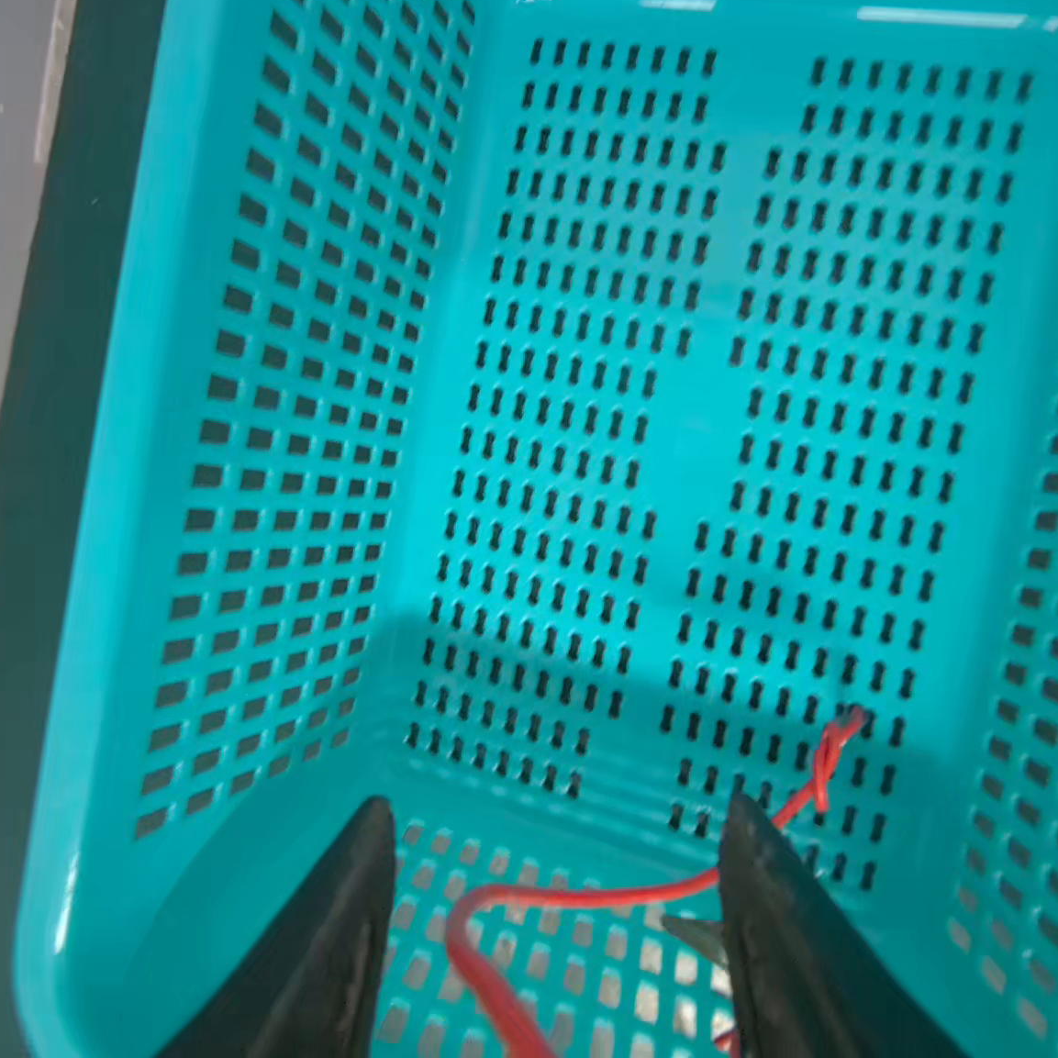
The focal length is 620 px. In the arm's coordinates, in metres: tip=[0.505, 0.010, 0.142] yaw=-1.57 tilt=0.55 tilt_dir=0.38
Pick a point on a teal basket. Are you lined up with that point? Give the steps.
Teal basket: at (731, 344)
Spot straight below the gripper: (626, 654)
Offset right in the picture ≈ 0.038 m
Offset up in the picture ≈ 0.101 m
Picture right, in the arm's axes = (cos(yaw), sin(yaw)) = (cos(-1.57), sin(-1.57)) = (0.001, -1.000)
Picture up, in the arm's axes = (-sin(yaw), cos(yaw)) = (1.000, 0.001)
Move = offset right * picture right + offset up * picture up = 0.038 * (0.001, -1.000) + 0.101 * (1.000, 0.001) = (0.101, -0.038) m
New position = tip + move = (0.505, 0.010) + (0.101, -0.038) = (0.606, -0.028) m
Length of the move = sqrt(0.101^2 + (-0.038)^2) = 0.108 m
Lined up (within 0.02 m)? 0.108 >= 0.02, so no
